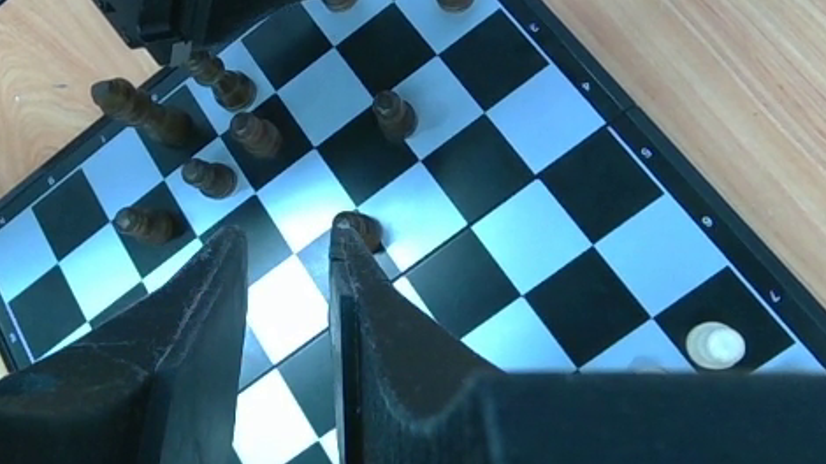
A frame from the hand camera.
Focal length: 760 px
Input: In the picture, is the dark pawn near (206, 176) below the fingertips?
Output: no
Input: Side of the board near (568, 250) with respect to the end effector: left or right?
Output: right
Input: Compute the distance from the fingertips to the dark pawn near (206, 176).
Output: 160 mm
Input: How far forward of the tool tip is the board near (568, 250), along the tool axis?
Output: 70 mm
